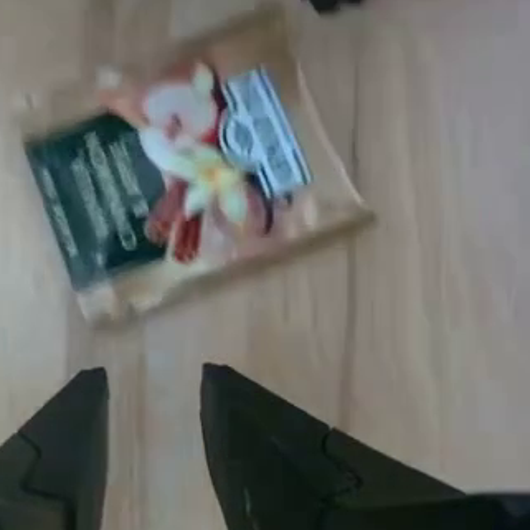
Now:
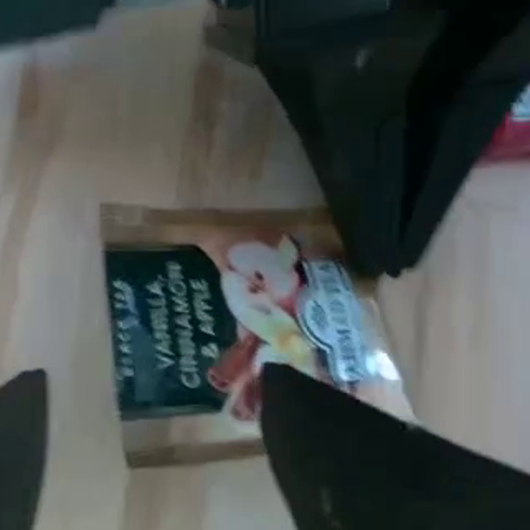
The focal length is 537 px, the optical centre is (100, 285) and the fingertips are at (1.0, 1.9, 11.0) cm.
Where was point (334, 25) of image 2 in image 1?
out of view
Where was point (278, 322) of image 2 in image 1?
[201, 160]
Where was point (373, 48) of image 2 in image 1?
out of view
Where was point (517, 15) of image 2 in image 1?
out of view
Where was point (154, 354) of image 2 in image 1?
[90, 225]
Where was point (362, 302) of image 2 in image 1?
[288, 107]
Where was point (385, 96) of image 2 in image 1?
out of view
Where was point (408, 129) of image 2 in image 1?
out of view
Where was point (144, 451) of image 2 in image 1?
[103, 315]
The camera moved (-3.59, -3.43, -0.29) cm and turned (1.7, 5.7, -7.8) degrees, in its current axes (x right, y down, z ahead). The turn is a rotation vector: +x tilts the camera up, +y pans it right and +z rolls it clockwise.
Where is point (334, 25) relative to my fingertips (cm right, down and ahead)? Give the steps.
In image 1: out of view, so can't triangulate
Depth ~ 10.7 cm
Right of the camera = (x - centre x) * depth / focal length = (334 - 100) * 10.7 / 537 = 4.7 cm
Down from the camera = (y - centre y) * depth / focal length = (25 - 285) * 10.7 / 537 = -5.2 cm
From the fingertips = (right, down, depth) - fingertips = (4.7, -5.2, 10.7) - (1.0, 1.9, 11.0) = (3.7, -7.1, -0.3) cm
Would the fingertips close on that exact spot? no
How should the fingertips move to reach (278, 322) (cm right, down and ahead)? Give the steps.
In image 1: (201, 160)
Lens distortion: small
With the camera's turn undone = (201, 160) rotated by (-1.7, -5.7, 7.8) degrees = (161, 189)
Disparity in y = 189 - 322 = -133 px
Pixels from centre = 189 - 285 = -96 px
Depth = (focal length * move down - pixels from centre * move ahead) / disparity = (537 * (-3.43) - (-96) * (-0.29)) / (-133) = (-1841.91 - 27.84) / (-133) = -1869.75 / (-133) = 14.1 cm
Right of the camera = (x - centre x) * depth / focal length = (278 - 100) * 14.1 / 537 = 4.7 cm
Down from the camera = (y - centre y) * depth / focal length = (322 - 285) * 14.1 / 537 = 1.0 cm
From the fingertips = (right, down, depth) - fingertips = (4.7, 1.0, 14.1) - (1.0, 1.9, 11.0) = (3.7, -0.9, 3.1) cm
Would the fingertips close on that exact spot? no
